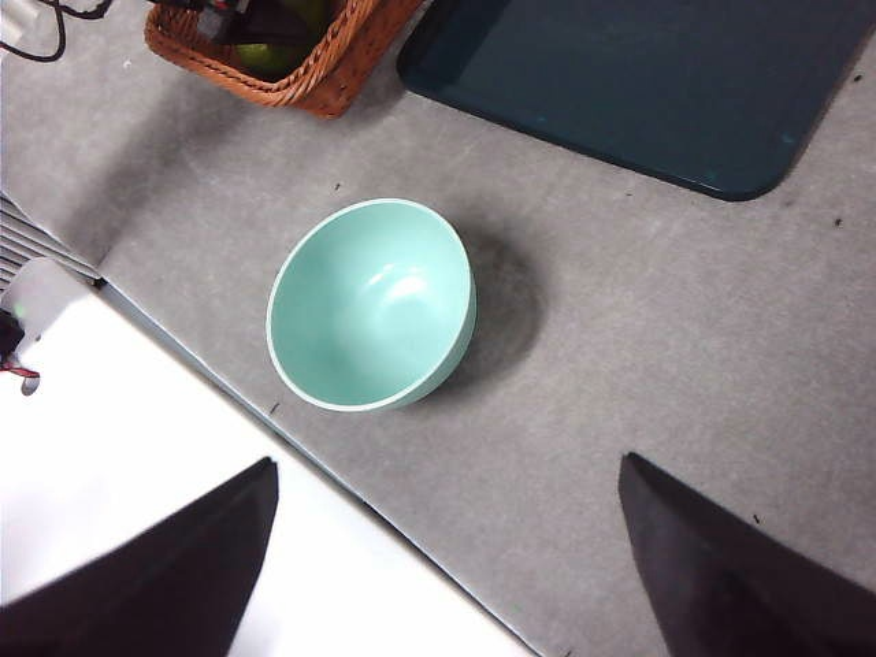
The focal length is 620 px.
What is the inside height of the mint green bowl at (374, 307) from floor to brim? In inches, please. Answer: 2.1
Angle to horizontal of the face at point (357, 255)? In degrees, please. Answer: 67
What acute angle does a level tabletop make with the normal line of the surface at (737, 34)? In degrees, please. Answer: 89
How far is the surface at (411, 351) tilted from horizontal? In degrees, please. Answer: 8
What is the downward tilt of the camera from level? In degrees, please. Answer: 61
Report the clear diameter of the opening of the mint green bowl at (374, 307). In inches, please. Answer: 4.4
